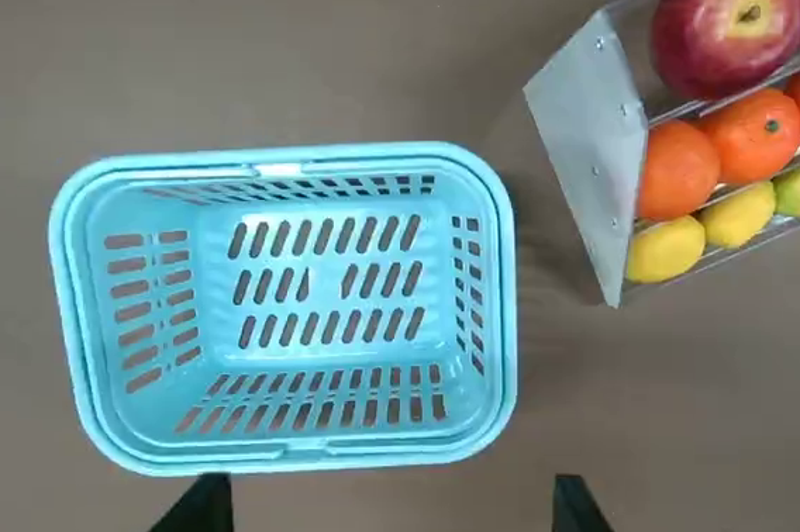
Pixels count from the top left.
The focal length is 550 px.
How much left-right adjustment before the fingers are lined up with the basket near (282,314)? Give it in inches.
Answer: left 5.8 inches
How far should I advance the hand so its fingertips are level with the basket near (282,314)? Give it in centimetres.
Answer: ~41.1 centimetres
